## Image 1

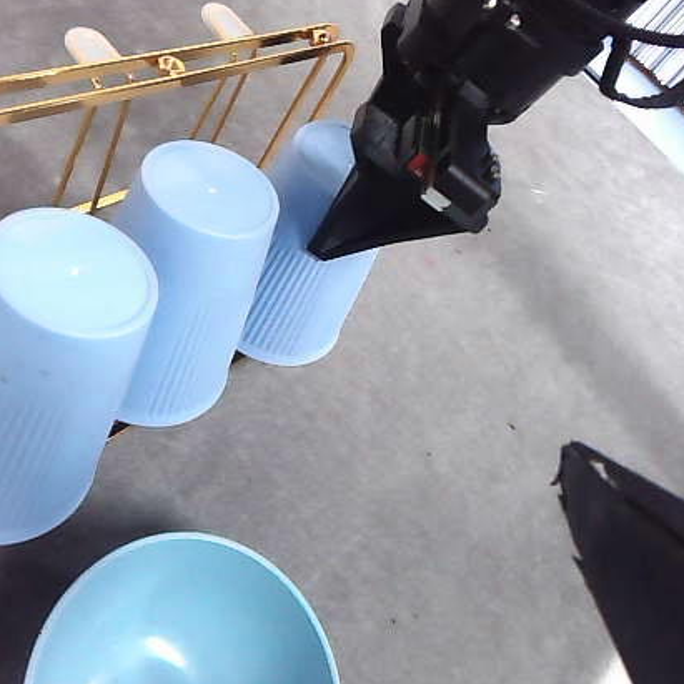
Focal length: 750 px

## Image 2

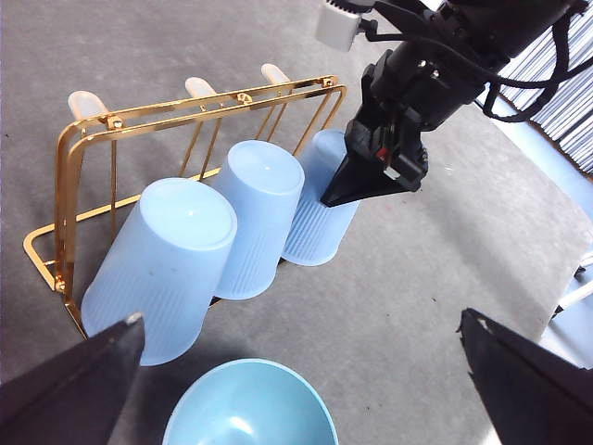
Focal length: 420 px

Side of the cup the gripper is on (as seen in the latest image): right
